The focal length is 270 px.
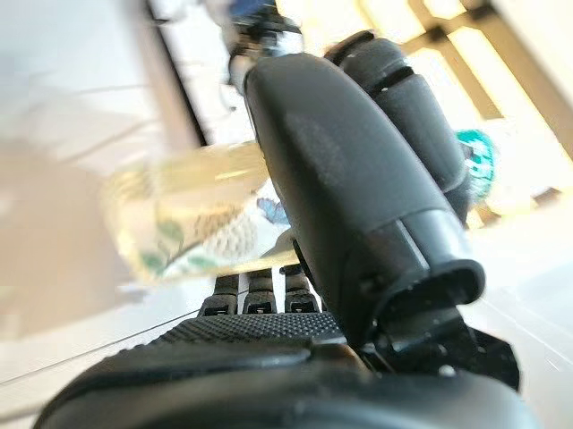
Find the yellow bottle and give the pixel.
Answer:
[188,223]

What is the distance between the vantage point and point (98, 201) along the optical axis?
41.8cm

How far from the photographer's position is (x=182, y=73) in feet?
1.248

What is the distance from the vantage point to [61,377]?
422mm
